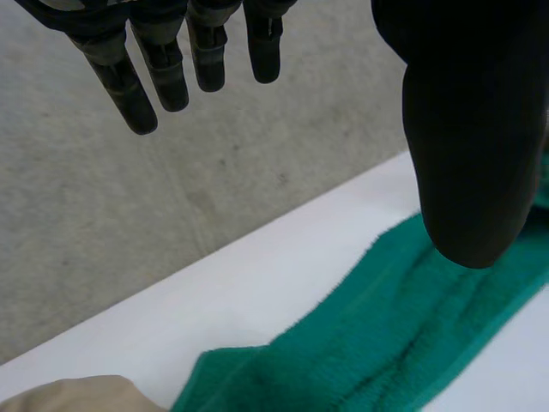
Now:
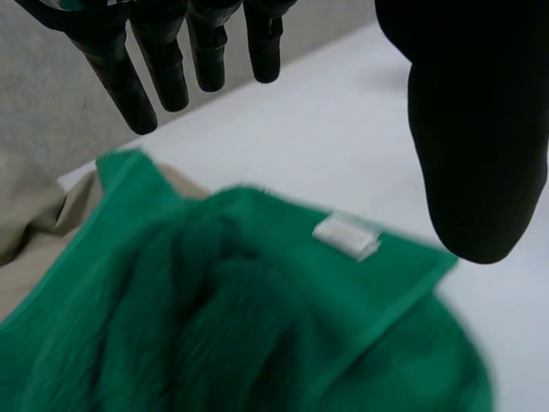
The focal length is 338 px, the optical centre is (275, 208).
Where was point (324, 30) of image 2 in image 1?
[338, 169]
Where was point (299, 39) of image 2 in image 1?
[312, 180]
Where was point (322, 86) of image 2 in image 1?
[340, 239]
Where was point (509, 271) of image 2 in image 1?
out of view
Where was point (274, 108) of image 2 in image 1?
[284, 269]
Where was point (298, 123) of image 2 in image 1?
[313, 296]
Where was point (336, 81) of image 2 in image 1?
[356, 232]
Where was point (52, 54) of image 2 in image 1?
[34, 216]
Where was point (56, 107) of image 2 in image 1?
[28, 272]
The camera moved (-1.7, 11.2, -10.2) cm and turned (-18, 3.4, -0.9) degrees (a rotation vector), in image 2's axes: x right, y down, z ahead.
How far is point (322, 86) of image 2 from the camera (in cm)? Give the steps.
Match in image 1: (340, 239)
Lens distortion: small
Corrected for the turn = (340, 239) rotated by (18, -3.4, 0.9) degrees = (321, 133)
Parallax in y = 133 - 86 = 47 px
Pixels from centre = 133 - 208 = -75 px
Depth = (focal length * move down - pixels from centre * move ahead) / parallax = (338 * 11.2 - (-75) * (-10.2)) / 47 = (3785.6 - 765) / 47 = 3020.6 / 47 = 64.3 cm
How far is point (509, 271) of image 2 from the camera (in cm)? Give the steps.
Match in image 1: out of view, so can't triangulate
Depth: about 27.5 cm
